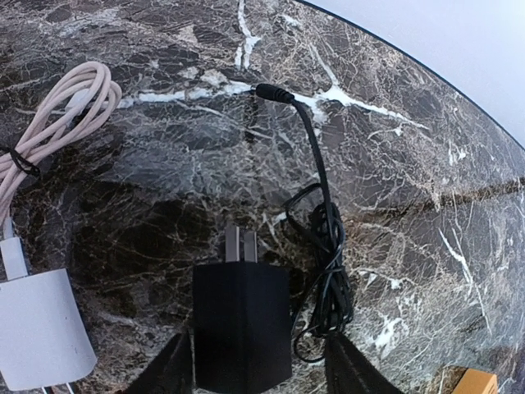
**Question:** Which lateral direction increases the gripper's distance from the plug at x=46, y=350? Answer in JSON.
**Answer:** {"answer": "right"}

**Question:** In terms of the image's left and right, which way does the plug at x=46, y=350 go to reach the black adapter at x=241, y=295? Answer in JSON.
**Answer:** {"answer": "right"}

